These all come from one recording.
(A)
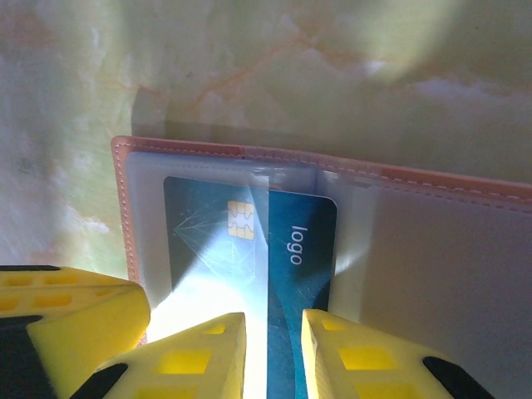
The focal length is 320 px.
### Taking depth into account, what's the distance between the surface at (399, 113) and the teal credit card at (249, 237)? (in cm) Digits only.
5

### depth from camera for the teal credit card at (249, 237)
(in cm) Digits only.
10

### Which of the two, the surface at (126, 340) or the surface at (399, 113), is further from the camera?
surface at (126, 340)

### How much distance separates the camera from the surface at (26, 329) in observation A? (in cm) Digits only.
8

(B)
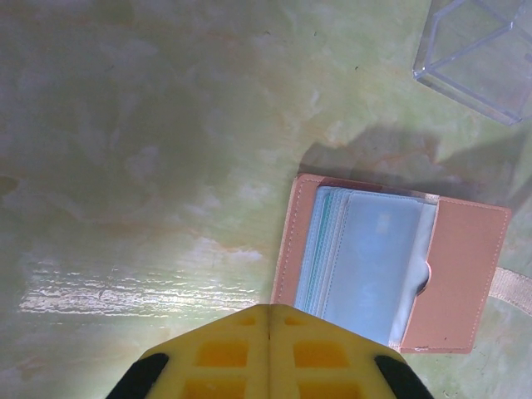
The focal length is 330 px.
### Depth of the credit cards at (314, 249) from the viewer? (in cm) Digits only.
16

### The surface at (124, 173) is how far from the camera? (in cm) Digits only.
13

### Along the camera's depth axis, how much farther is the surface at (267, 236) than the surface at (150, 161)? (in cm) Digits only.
3

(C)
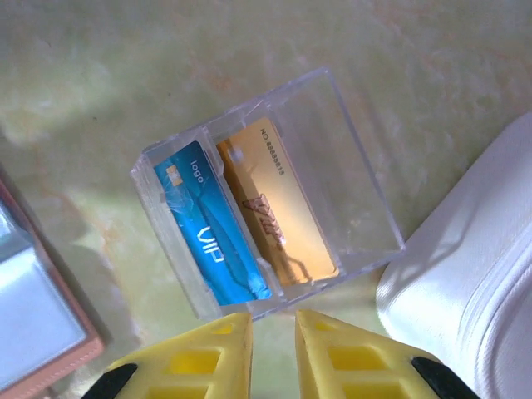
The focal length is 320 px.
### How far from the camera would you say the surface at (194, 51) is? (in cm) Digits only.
21

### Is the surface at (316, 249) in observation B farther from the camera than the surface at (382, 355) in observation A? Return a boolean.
true

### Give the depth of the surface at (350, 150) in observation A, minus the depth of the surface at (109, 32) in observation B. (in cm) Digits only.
-3

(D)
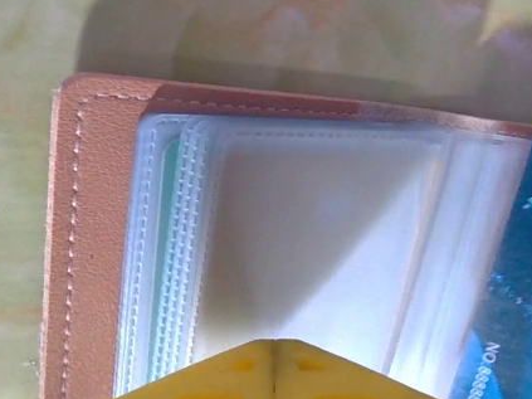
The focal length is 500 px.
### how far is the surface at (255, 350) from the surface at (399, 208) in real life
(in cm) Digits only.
5

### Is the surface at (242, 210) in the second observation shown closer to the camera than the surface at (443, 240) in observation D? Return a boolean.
false

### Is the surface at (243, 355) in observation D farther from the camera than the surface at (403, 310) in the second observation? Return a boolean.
false

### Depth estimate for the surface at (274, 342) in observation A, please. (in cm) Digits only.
11

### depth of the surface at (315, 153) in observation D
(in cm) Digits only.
9

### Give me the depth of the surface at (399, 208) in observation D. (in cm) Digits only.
11

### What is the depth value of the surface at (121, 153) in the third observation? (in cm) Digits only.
20

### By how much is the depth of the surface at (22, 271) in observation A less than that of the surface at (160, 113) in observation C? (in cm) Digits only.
9

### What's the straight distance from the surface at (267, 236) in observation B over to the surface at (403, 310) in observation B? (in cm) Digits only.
11

